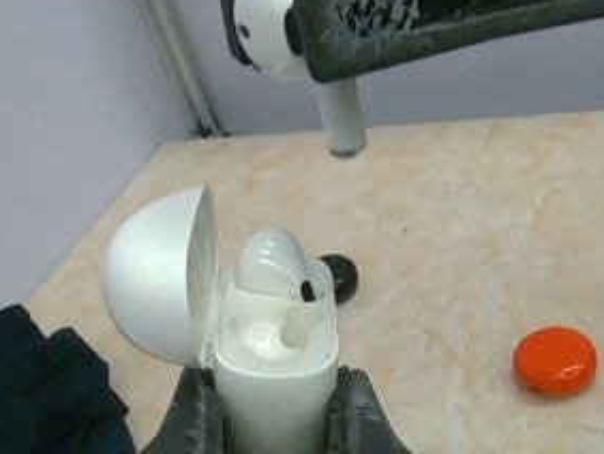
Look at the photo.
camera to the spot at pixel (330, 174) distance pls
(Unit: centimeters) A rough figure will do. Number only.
79

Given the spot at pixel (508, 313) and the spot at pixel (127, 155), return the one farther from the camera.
spot at pixel (127, 155)

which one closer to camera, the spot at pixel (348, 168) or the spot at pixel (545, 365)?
spot at pixel (545, 365)

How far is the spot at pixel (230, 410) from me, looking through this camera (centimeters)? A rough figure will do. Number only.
13

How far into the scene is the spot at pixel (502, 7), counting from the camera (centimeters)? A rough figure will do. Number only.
12

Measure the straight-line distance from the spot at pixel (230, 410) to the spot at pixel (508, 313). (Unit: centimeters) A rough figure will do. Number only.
47

